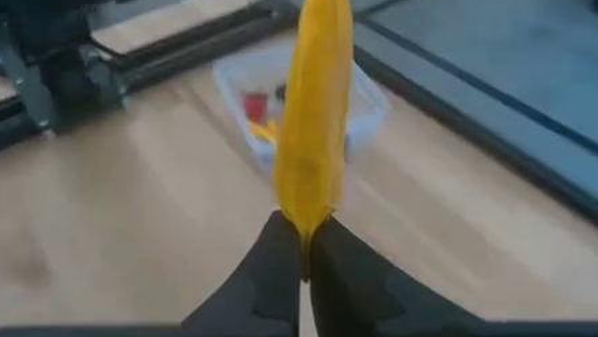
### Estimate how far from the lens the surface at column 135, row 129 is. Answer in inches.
Roughly 22.2 inches from the viewpoint.

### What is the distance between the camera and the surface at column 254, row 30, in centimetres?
69.8 centimetres, roughly.

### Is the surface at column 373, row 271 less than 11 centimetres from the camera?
Yes.

